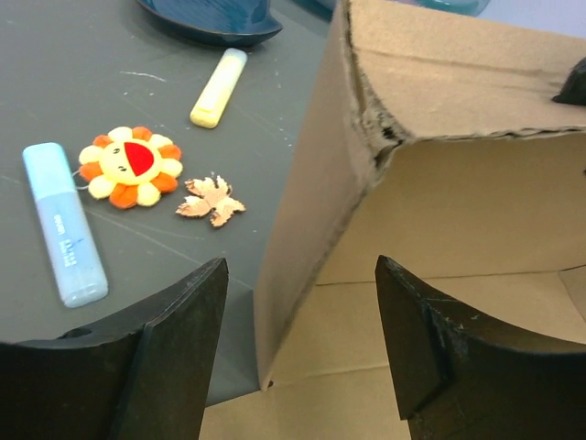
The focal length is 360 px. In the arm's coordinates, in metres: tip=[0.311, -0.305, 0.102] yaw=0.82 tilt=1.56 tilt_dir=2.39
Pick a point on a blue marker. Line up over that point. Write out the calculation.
Blue marker: pixel (82, 283)
Where the gripper would land: (299, 266)
Error right in the picture ≈ -0.108 m
Error up in the picture ≈ 0.018 m (measured in the arm's xy plane; from this camera angle, the point appears below the landing spot)
Picture right, in the arm's axes = (cos(yaw), sin(yaw)) = (cos(0.82), sin(0.82)) = (0.682, 0.731)
Picture up, in the arm's axes = (-sin(yaw), cos(yaw)) = (-0.731, 0.682)
Move = error right · picture right + error up · picture up = -0.108 · (0.682, 0.731) + 0.018 · (-0.731, 0.682) = (-0.087, -0.067) m
New position = tip + move = (0.311, -0.305) + (-0.087, -0.067) = (0.224, -0.372) m
Length of the move = √((-0.087)² + (-0.067)²) = 0.110 m
Lined up to begin with (within 0.02 m)? 0.110 ≥ 0.02, so no
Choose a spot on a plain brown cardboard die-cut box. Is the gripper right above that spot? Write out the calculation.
Plain brown cardboard die-cut box: pixel (428, 132)
Where the gripper would land: (299, 266)
Error right in the picture ≈ 0.002 m
Error up in the picture ≈ -0.030 m (measured in the arm's xy plane; from this camera angle, the point appears above the landing spot)
Picture right, in the arm's axes = (cos(yaw), sin(yaw)) = (cos(0.82), sin(0.82)) = (0.682, 0.731)
Picture up, in the arm's axes = (-sin(yaw), cos(yaw)) = (-0.731, 0.682)
Move = error right · picture right + error up · picture up = 0.002 · (0.682, 0.731) + (-0.030) · (-0.731, 0.682) = (0.023, -0.019) m
New position = tip + move = (0.311, -0.305) + (0.023, -0.019) = (0.334, -0.324) m
Length of the move = √(0.023² + (-0.019)²) = 0.030 m
Lined up (within 0.02 m)? 0.030 ≥ 0.02, so no
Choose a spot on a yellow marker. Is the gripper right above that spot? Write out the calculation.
Yellow marker: pixel (206, 112)
Where the gripper would land: (299, 266)
Error right in the picture ≈ -0.069 m
Error up in the picture ≈ 0.182 m
Picture right, in the arm's axes = (cos(yaw), sin(yaw)) = (cos(0.82), sin(0.82)) = (0.682, 0.731)
Picture up, in the arm's axes = (-sin(yaw), cos(yaw)) = (-0.731, 0.682)
Move = error right · picture right + error up · picture up = -0.069 · (0.682, 0.731) + 0.182 · (-0.731, 0.682) = (-0.180, 0.074) m
New position = tip + move = (0.311, -0.305) + (-0.180, 0.074) = (0.131, -0.231) m
Length of the move = √((-0.180)² + 0.074²) = 0.195 m
Lined up (within 0.02 m)? 0.195 ≥ 0.02, so no
